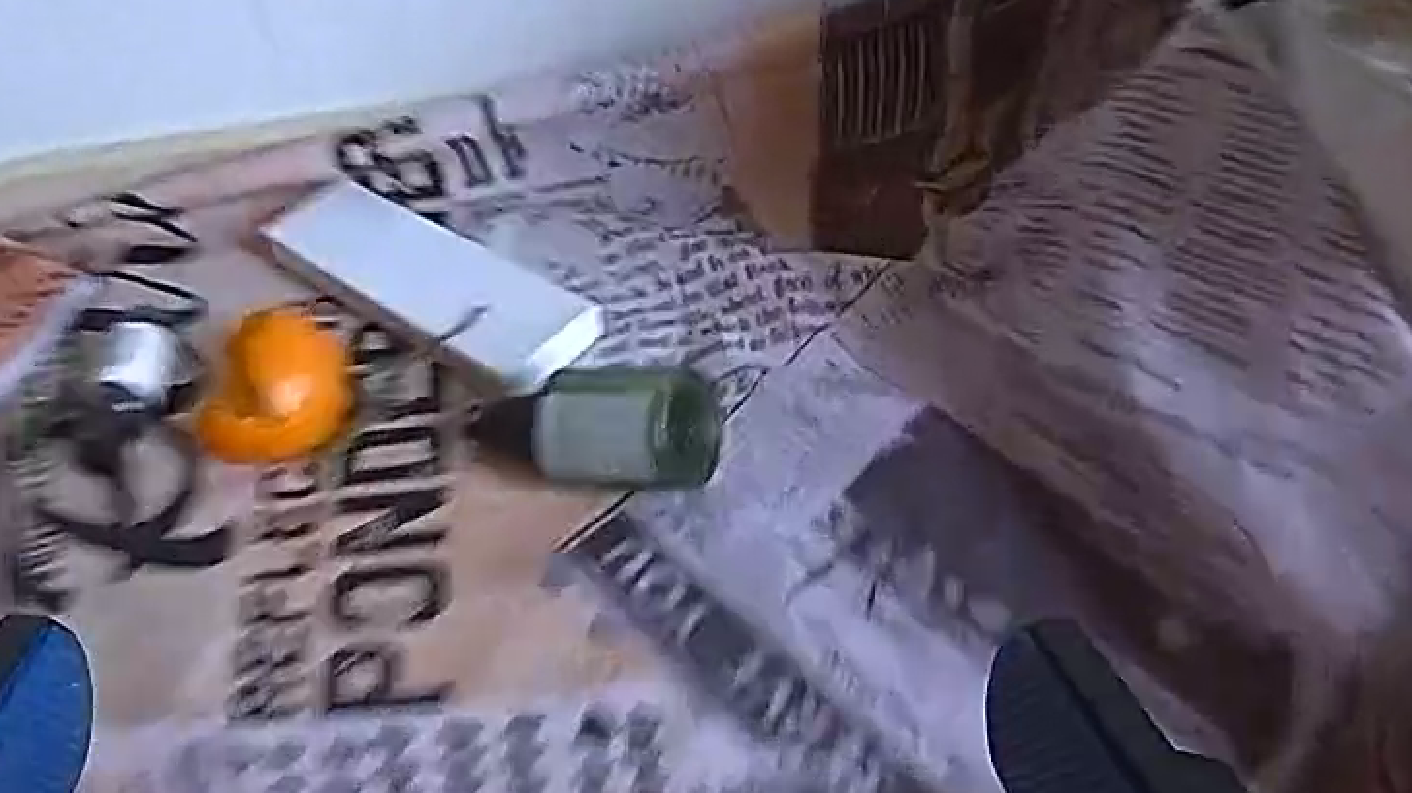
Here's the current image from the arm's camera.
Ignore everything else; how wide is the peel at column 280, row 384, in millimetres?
Roughly 54 mm
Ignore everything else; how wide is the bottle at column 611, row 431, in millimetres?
Roughly 40 mm
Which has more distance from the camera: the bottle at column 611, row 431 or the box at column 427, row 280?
The box
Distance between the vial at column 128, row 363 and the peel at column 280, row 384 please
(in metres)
Roughly 0.080 m
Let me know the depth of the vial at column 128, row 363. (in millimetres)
Roughly 452 mm
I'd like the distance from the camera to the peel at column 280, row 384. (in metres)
Roughly 0.414 m
